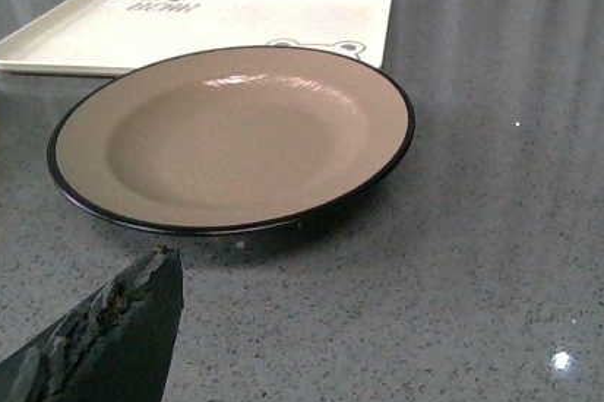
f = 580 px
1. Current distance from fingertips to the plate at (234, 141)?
I'd put it at 31.9 cm.
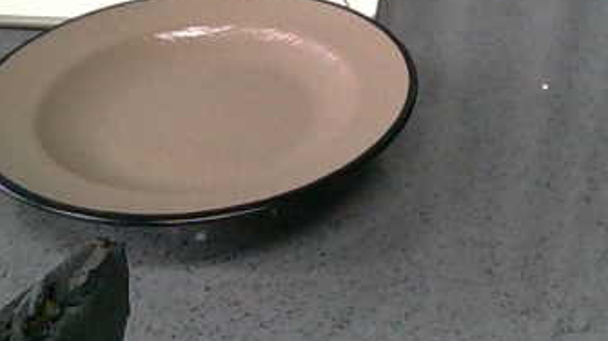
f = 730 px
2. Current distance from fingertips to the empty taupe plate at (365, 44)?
I'd put it at 32.1 cm.
